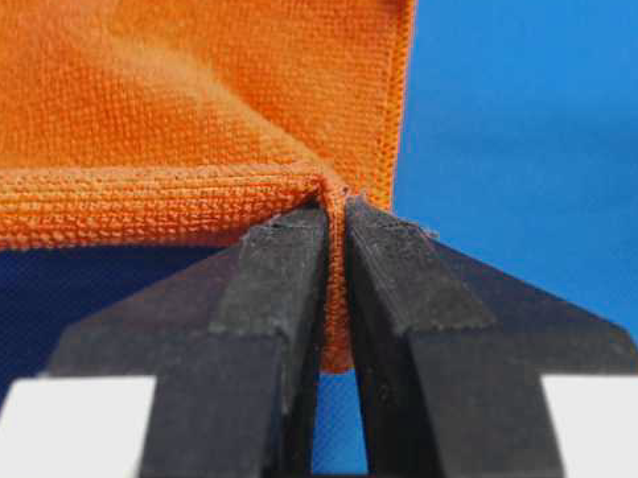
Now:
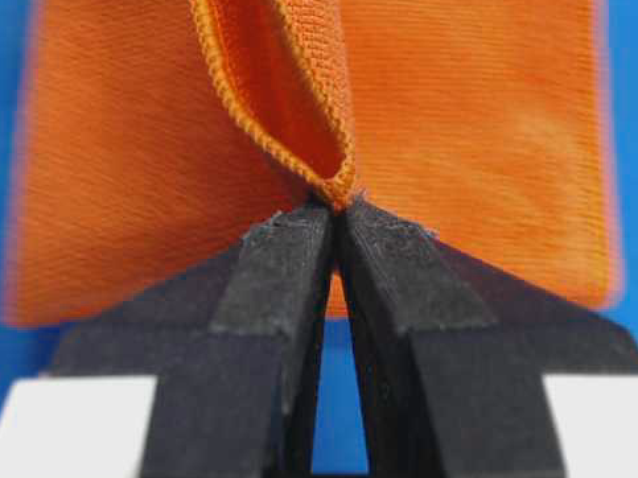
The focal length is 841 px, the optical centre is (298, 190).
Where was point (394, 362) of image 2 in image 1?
on the gripper
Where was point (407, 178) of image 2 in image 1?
hidden
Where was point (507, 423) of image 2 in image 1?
on the gripper
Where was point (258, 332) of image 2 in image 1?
on the gripper
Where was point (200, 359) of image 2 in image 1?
on the gripper
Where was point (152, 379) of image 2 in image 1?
on the gripper
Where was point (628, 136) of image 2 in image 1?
hidden
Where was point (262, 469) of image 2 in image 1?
on the gripper
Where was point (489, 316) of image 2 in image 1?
on the gripper
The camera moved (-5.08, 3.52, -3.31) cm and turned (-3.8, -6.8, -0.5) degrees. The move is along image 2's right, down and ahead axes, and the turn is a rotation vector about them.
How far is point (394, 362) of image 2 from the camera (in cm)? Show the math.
Same point in image 1: it moves with the camera, so can't triangulate
Estimated depth ≈ 10.3 cm
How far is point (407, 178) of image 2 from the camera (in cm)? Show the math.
Same point in image 1: hidden, so can't triangulate
Estimated depth ≈ 22.5 cm
